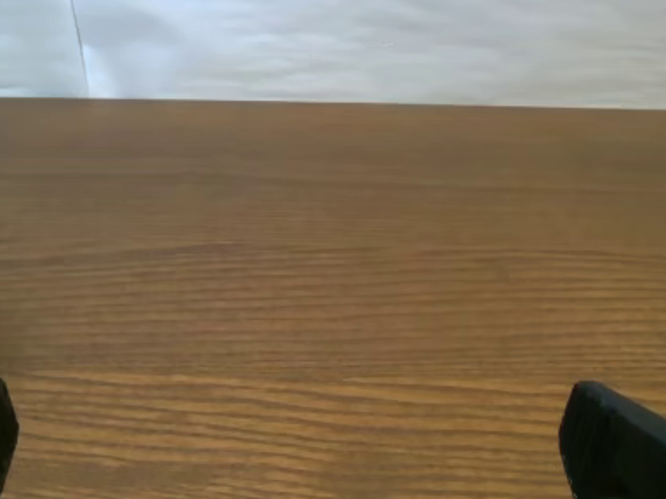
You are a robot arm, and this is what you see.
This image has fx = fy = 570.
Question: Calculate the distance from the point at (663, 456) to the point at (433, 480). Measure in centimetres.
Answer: 21.2 cm

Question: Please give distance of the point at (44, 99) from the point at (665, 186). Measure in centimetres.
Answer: 61.0 cm

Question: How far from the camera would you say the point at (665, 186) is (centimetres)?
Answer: 50.2 cm

